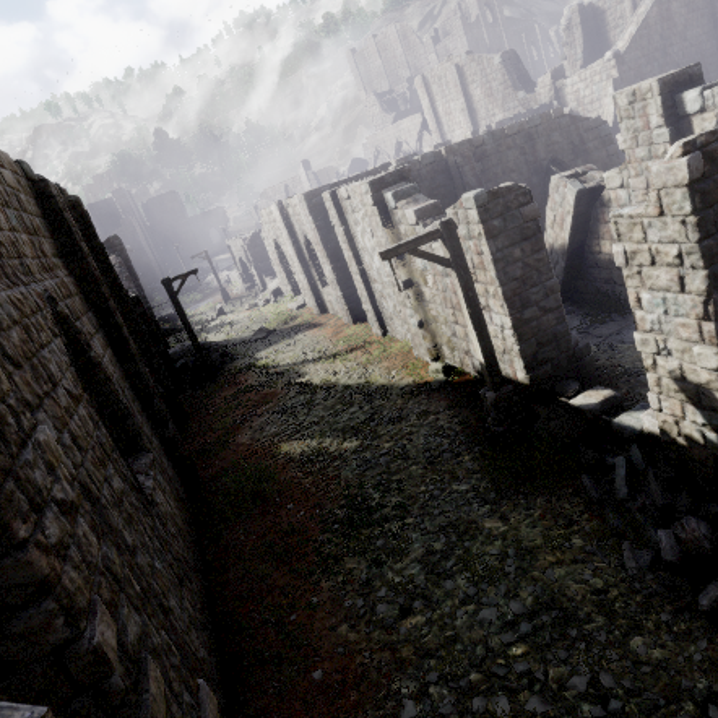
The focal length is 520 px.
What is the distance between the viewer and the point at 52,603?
3.53 m

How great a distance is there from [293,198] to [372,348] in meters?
9.59

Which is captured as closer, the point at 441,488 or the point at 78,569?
the point at 78,569

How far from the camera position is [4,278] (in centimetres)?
665

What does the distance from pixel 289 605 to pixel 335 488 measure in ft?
10.1

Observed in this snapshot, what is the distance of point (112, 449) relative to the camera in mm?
7524

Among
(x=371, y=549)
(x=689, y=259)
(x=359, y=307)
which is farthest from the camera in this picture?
(x=359, y=307)

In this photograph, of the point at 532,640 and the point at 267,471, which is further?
the point at 267,471

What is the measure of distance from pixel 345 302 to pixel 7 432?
2027cm

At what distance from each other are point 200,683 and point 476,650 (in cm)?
341

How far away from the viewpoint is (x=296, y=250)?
27.5m

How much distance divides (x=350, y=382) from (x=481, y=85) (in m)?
31.4

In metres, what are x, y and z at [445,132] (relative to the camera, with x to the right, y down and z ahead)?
(7.82, -20.28, 44.35)

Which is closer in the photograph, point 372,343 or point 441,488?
point 441,488

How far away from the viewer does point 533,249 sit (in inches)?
405

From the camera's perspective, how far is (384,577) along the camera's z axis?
28.2 feet

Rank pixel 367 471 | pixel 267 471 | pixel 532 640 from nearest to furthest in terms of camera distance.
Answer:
pixel 532 640 → pixel 367 471 → pixel 267 471

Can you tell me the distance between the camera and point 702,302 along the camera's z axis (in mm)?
5971

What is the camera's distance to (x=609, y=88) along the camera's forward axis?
2797 cm

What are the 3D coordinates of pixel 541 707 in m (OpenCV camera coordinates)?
(2.00, 3.75, 5.91)

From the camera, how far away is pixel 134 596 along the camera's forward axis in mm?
4755

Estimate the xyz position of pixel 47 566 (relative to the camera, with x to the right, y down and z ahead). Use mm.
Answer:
(-1980, 1305, 3567)

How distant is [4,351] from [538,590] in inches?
278
